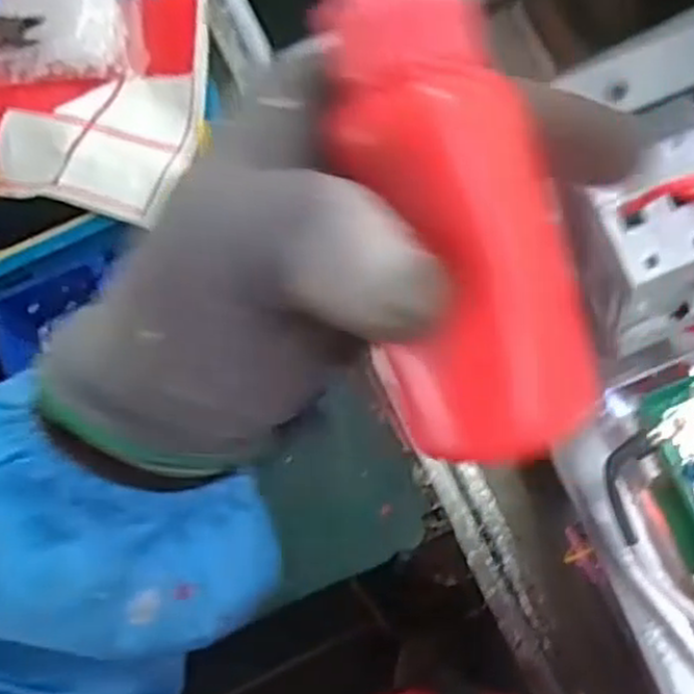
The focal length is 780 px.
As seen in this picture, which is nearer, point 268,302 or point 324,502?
point 268,302

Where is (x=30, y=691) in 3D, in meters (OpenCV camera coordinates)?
(-0.105, 0.119, 0.277)

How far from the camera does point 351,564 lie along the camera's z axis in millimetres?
615

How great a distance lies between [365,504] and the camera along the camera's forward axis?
2.050 ft

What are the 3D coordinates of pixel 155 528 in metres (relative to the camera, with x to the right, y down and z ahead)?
(-0.058, 0.059, 0.259)

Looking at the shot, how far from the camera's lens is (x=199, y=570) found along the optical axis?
0.888ft

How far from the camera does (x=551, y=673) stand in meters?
0.58

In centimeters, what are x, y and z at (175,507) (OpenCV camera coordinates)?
(-5.3, 5.3, 26.2)

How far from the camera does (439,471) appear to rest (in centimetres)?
66.2

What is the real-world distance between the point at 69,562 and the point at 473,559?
1.427ft

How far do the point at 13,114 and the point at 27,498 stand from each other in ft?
1.82

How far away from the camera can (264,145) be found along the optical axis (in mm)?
194

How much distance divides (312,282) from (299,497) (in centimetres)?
46.8

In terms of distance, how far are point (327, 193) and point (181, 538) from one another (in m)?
0.14

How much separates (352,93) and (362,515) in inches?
18.79

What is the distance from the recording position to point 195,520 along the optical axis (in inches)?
10.54

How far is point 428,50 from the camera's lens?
18.1cm

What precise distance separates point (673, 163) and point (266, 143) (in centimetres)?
14.5

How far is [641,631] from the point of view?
32.4 centimetres
